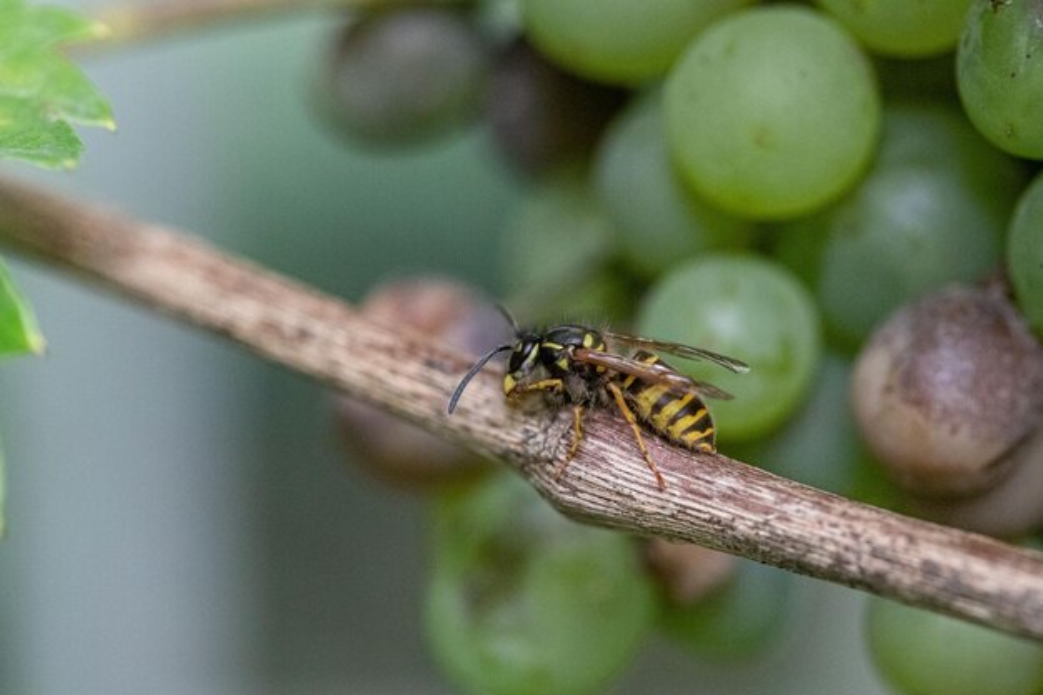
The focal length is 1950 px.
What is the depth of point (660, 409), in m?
0.109
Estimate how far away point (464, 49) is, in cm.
15.2
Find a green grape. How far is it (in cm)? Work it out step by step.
Location: (905, 222)
Opposite edges: (820, 304), (987, 144)
Apparent size = √((987 - 820)² + (304 - 144)²) = 231 px
True size ≈ 1.5 cm
Depth = focal length · true size / apparent size = 1950 · 1.5 / 231 = 12.7 cm
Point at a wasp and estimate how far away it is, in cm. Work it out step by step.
Location: (608, 384)
Opposite edges: (485, 354), (728, 397)
Apparent size = √((728 - 485)² + (397 - 354)²) = 247 px
True size ≈ 1.4 cm
Depth = focal length · true size / apparent size = 1950 · 1.4 / 247 = 11.1 cm
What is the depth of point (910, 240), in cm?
12.2
